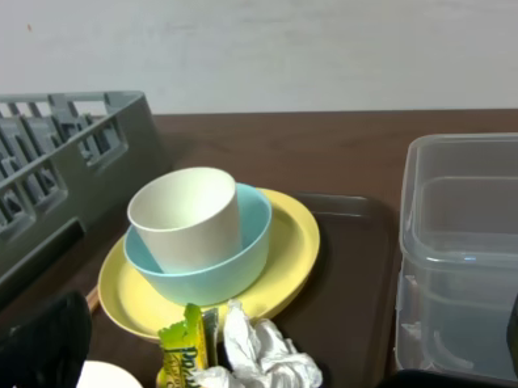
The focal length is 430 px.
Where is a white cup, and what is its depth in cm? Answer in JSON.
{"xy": [182, 207], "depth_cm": 32.1}
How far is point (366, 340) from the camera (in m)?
0.28
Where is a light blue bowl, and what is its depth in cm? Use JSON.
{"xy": [209, 286], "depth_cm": 30.4}
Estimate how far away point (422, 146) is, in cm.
29.4
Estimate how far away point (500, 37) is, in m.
0.51
